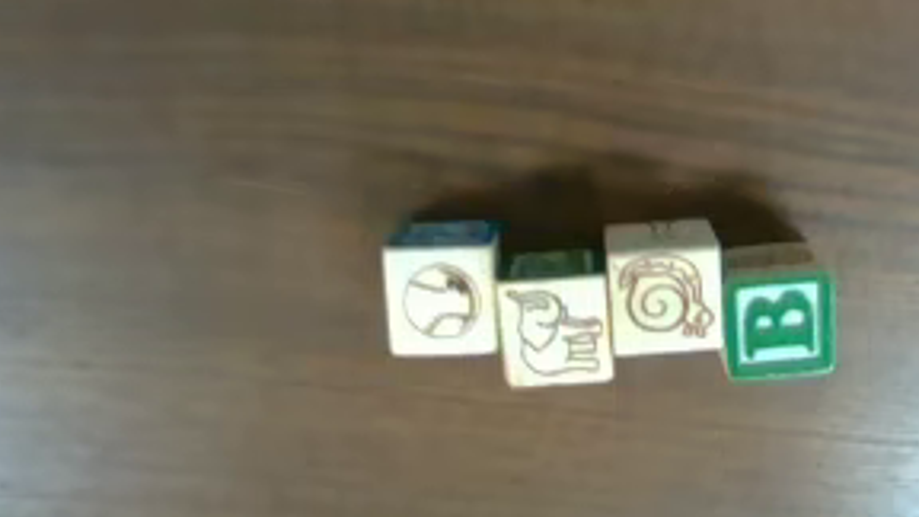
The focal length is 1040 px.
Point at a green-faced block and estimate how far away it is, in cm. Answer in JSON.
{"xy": [780, 282], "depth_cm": 27.7}
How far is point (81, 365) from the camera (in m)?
0.317
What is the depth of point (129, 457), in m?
0.325
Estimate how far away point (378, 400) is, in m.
0.320
